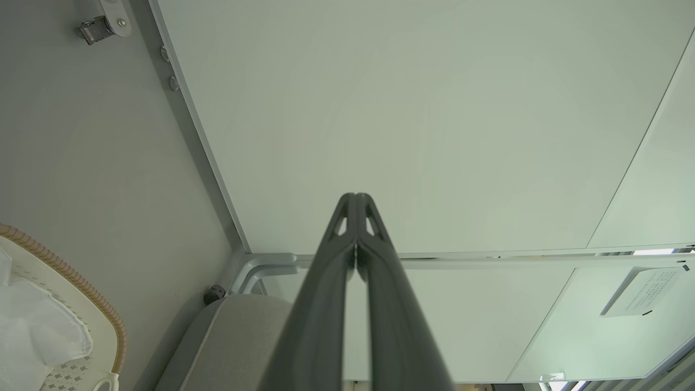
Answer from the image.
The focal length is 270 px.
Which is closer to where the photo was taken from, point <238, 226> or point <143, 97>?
Point <143, 97>
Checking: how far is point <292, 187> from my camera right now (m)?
0.769 m
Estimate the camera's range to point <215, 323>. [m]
0.637 m
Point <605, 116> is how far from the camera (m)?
0.586 m
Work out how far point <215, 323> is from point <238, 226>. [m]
0.312 m
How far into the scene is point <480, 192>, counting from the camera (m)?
0.740 m
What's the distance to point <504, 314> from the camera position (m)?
1.038 m
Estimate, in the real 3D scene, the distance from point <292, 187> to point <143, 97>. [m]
0.412 m
